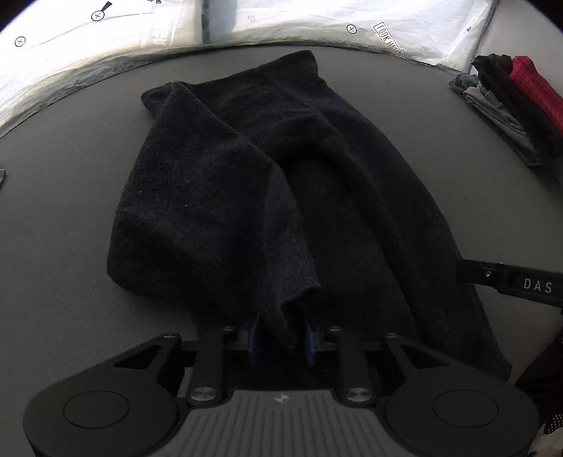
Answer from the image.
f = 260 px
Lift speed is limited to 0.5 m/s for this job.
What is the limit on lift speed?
The lift speed limit is 0.5 m/s.
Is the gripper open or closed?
The gripper is at least partly open, as there is a visible gap between its two fingertips.
Straight-line distance, pixel (199,350) to pixel (410,357)? Roughly is fine. Spell it out.
Seven centimetres.
At what distance from the camera does the navy sweater at (282,197) appear? Roughly is fine. Spell it out.
Seventeen centimetres.
Need the camera-distance difference: pixel (330,176) minus pixel (410,357). Roughly is fine. Spell it out.
Thirteen centimetres.
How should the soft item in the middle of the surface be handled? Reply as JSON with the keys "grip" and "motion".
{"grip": "pinch a fold or edge of the fabric gently", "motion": "lift slowly and avoid pulling hard"}
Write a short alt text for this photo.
A black two-fingered gripper reaches over a dark garment spread on a grey surface.
